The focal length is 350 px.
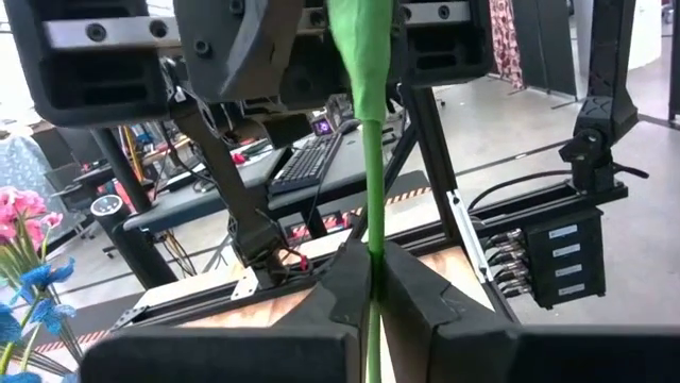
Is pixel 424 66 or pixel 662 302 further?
pixel 662 302

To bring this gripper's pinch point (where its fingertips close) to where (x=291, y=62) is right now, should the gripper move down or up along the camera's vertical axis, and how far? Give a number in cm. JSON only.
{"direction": "up", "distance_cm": 7.7}

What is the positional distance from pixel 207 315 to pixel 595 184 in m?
0.74

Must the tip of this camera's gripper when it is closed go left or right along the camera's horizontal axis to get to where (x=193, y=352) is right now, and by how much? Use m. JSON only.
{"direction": "left", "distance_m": 0.025}

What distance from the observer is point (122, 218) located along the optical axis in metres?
1.46

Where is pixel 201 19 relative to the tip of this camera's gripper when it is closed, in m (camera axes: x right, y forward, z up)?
(-0.058, 0.006, 0.078)

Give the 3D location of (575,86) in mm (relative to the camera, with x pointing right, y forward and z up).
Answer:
(2354, 3455, 1095)

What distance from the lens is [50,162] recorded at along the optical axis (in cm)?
460.7

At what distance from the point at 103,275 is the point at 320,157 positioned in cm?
358.0

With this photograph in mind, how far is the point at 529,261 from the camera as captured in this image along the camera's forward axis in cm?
61.2

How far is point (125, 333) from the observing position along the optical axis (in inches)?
1.37

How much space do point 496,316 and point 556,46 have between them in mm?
4380

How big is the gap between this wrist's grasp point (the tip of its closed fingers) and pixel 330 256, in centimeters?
58.9

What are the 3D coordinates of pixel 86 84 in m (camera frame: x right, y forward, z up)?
(-0.096, 0.128, 0.041)

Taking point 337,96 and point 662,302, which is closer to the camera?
point 337,96

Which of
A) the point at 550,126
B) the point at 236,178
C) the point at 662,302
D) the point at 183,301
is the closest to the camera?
the point at 236,178

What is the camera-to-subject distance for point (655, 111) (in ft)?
9.11

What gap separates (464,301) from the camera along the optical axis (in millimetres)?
67

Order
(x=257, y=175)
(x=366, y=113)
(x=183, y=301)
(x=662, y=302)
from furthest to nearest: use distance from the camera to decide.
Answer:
(x=662, y=302)
(x=257, y=175)
(x=183, y=301)
(x=366, y=113)

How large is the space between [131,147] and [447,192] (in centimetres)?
97.8

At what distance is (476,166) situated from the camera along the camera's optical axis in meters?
3.05

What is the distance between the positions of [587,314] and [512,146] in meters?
2.04

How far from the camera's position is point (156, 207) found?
104.6 cm

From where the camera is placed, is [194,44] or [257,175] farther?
[257,175]

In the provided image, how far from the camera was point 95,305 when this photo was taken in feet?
9.93

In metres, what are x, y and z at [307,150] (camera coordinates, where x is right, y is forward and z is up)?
(-0.125, 1.209, 0.155)

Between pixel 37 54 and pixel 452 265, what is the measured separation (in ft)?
1.83
